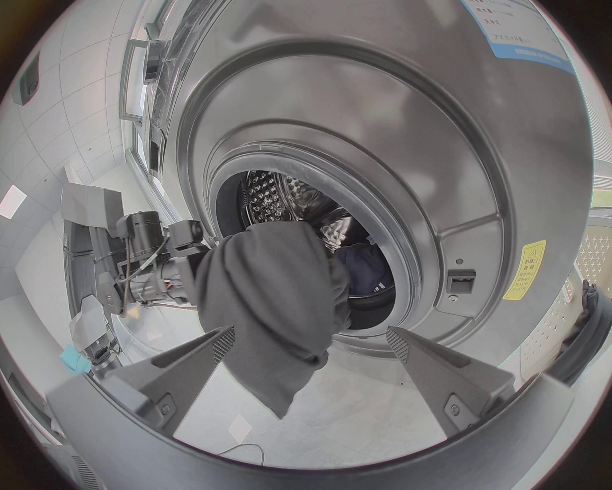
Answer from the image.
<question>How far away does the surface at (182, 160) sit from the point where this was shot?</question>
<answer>7.4in.</answer>
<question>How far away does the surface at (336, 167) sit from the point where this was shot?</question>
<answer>3.9in.</answer>
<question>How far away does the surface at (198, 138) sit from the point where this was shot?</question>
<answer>6.0in.</answer>
